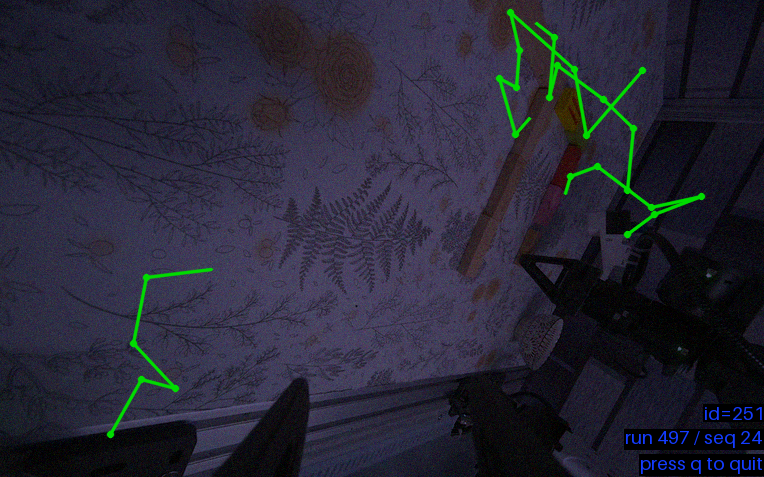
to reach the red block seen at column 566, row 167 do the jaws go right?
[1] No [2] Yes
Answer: 2
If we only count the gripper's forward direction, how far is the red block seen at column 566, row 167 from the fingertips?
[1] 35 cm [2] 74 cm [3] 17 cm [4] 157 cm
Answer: 1
